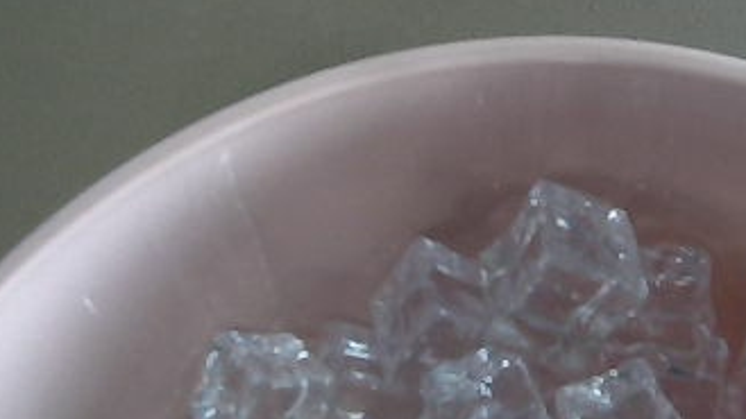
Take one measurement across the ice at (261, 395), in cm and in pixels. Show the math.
Actual size ≈ 2.3 cm
Edges: (200, 386), (328, 405)
Size in the image = √((328 − 200)² + (405 − 386)²) = 129 px
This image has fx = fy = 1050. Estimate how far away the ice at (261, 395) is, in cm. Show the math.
Depth = focal length × actual size ÷ size in the image = 1050 × 2.3 ÷ 129 = 18.7 cm
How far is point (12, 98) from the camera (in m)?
0.247
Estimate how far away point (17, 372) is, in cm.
15.4
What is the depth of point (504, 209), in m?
0.188
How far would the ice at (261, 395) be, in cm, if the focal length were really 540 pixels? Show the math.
Depth = focal length × actual size ÷ size in the image = 540 × 2.3 ÷ 129 = 9.6 cm
